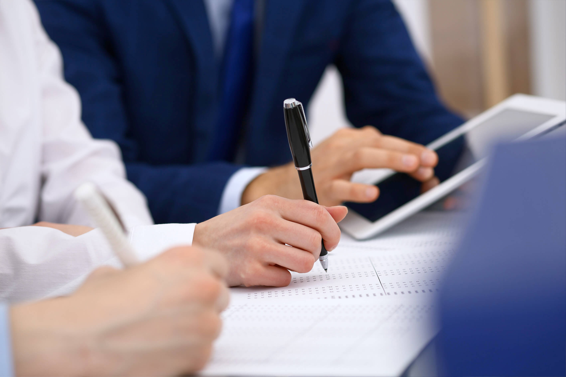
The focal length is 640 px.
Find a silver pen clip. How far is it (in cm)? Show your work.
Position in the image: (305, 124)
Opposite edges: (297, 101), (311, 147)
Apparent span = sqrt((311 - 297)^2 + (147 - 101)^2) = 48 px
Physical span ≈ 3.5 cm
Depth = focal length * physical span / apparent span = 640 * 3.5 / 48 = 46.7 cm
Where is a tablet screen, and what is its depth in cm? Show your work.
Position in the image: (475, 144)
Opposite edges: (360, 214), (552, 115)
Apparent span = sqrt((552 - 360)^2 + (214 - 115)^2) = 216 px
Physical span ≈ 20.3 cm
Depth = focal length * physical span / apparent span = 640 * 20.3 / 216 = 60.1 cm
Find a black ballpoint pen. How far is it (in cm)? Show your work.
Position in the image: (301, 156)
Opposite edges: (290, 98), (325, 269)
Apparent span = sqrt((325 - 290)^2 + (269 - 98)^2) = 175 px
Physical span ≈ 12.6 cm
Depth = focal length * physical span / apparent span = 640 * 12.6 / 175 = 46.1 cm
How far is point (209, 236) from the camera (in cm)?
47.0
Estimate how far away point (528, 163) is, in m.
0.34
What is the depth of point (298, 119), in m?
0.46
